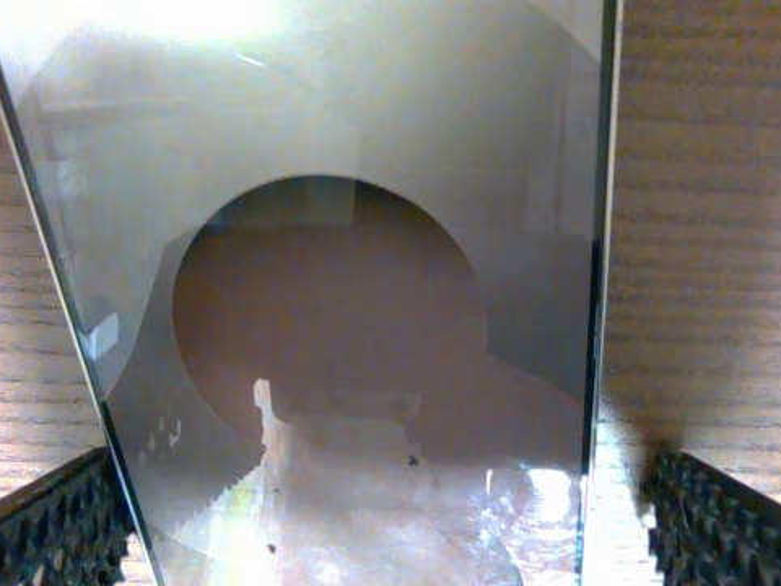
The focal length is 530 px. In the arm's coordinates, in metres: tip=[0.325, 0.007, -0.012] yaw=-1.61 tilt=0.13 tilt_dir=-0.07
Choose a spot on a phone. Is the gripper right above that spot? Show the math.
Phone: at (371, 244)
Spot straight below the gripper: (400, 480)
Error right in the image ≈ -0.005 m
Error up in the image ≈ 0.045 m
Image right, in the arm's axes = (cos(yaw), sin(yaw)) = (cos(-1.61), sin(-1.61)) = (-0.039, -0.999)
Image up, in the arm's axes = (-sin(yaw), cos(yaw)) = (0.999, -0.039)
Move = error right * image right + error up * image up = -0.005 * (-0.039, -0.999) + 0.045 * (0.999, -0.039) = (0.045, 0.003) m
Target = tip + move = (0.325, 0.007) + (0.045, 0.003) = (0.370, 0.010) m
Length of the move = sqrt(0.045^2 + 0.003^2) = 0.045 m
Lined up (within 0.02 m)? 0.045 >= 0.02, so no
